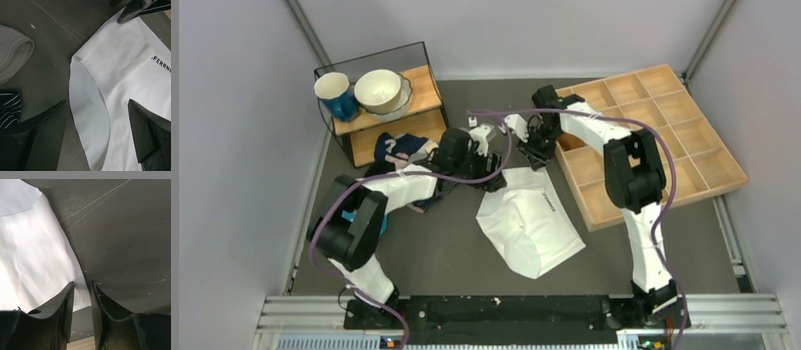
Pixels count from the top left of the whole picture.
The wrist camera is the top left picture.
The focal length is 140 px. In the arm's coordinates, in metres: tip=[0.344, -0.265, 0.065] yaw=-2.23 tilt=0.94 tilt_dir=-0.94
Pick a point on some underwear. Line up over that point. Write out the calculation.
Underwear: pixel (2, 111)
Where the gripper would land: (86, 100)
Offset right in the image ≈ -0.095 m
Offset up in the image ≈ -0.008 m
Image right, in the arm's axes = (cos(yaw), sin(yaw)) = (cos(-2.23), sin(-2.23)) = (-0.612, -0.790)
Image up, in the arm's axes = (-sin(yaw), cos(yaw)) = (0.790, -0.612)
Move = offset right × image right + offset up × image up = -0.095 × (-0.612, -0.790) + (-0.008) × (0.790, -0.612) = (0.052, 0.080) m
Target = tip + move = (0.344, -0.265) + (0.052, 0.080) = (0.396, -0.185) m
Length of the move = √(0.052² + 0.080²) = 0.095 m
Already lined up (within 0.02 m)? 0.095 ≥ 0.02, so no
